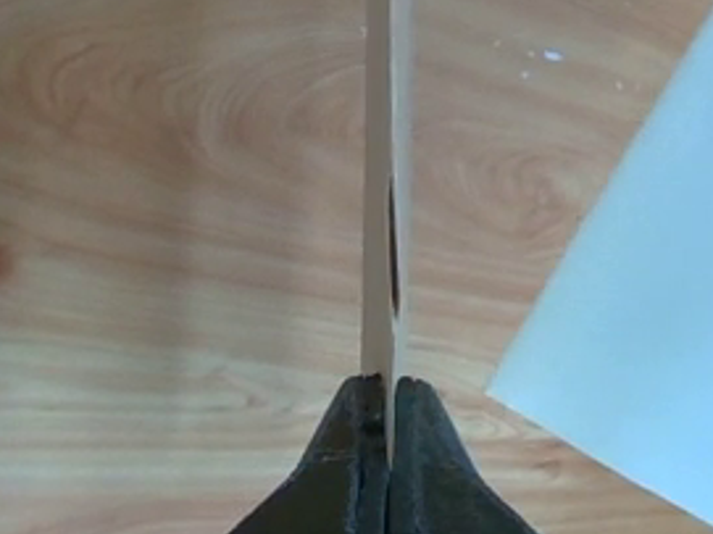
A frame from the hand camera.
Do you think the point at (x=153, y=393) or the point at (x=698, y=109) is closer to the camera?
The point at (x=698, y=109).
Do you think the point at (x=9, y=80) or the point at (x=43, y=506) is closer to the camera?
The point at (x=9, y=80).
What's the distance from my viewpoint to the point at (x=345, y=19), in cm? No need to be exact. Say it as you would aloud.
Thirty-three centimetres.
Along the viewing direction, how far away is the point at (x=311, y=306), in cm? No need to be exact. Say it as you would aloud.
Thirty-six centimetres.
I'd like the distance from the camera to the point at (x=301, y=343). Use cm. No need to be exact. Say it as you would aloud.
Thirty-six centimetres.
